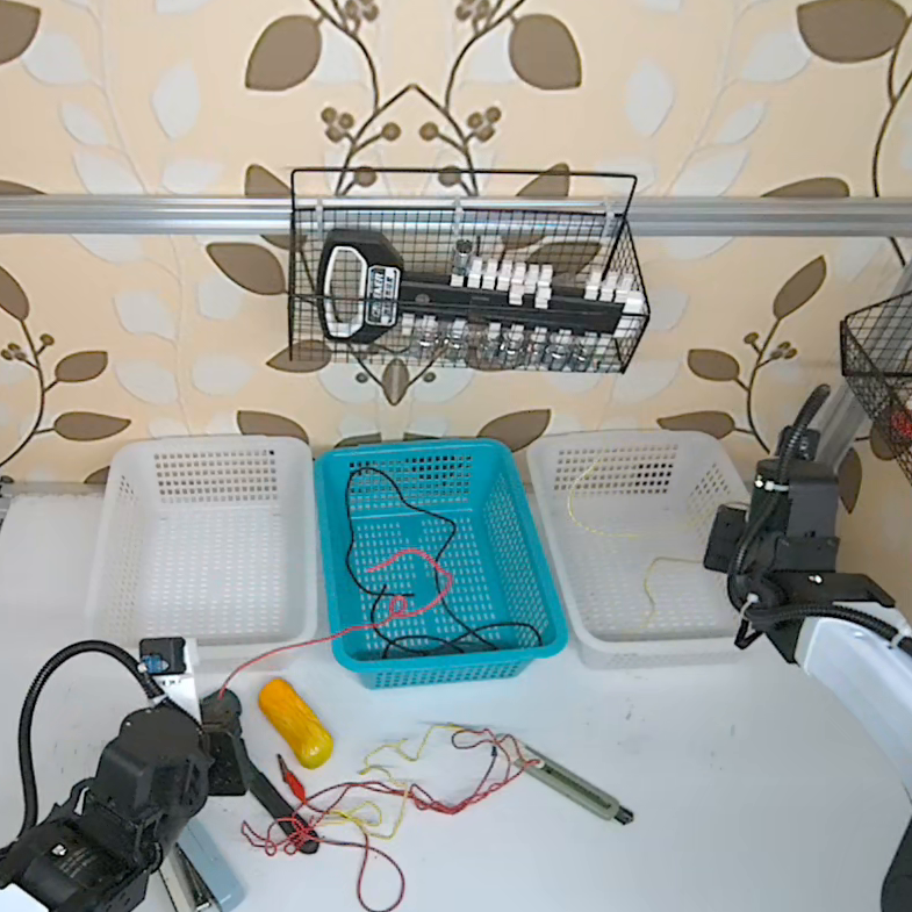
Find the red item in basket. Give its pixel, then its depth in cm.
(905, 424), 83.1 cm
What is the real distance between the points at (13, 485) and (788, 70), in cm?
108.1
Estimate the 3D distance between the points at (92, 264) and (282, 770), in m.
0.623
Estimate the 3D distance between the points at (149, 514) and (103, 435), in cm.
12.7
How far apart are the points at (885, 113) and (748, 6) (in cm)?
19.6
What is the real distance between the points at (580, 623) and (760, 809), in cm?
27.9
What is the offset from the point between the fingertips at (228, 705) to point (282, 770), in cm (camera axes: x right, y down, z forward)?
4.3, 9.3, 13.5
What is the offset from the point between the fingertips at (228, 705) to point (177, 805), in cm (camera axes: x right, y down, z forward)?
-1.3, 4.4, -18.9
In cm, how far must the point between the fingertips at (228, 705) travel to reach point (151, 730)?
20.7
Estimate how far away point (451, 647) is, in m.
1.052
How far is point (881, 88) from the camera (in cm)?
84.5
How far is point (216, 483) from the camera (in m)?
1.169
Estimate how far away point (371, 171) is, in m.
0.909
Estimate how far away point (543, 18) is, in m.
0.803
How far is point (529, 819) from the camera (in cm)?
91.6
